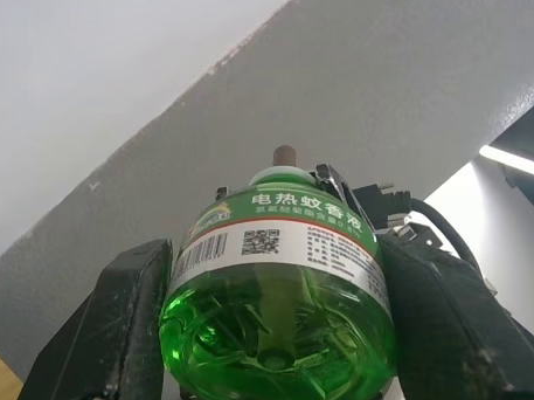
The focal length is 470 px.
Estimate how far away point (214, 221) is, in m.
0.09
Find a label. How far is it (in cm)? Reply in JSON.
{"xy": [295, 242], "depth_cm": 7.9}
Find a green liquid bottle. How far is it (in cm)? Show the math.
Position in the image: (278, 333)
Endpoints: (160, 318), (383, 278)
Apparent size = √((383 − 160)² + (318 − 278)²) = 227 px
Real size ≈ 4.1 cm
Distance = focal length × real size / apparent size = 470 × 4.1 / 227 = 8.5 cm
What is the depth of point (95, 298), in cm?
7.4
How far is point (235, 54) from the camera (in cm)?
66.4
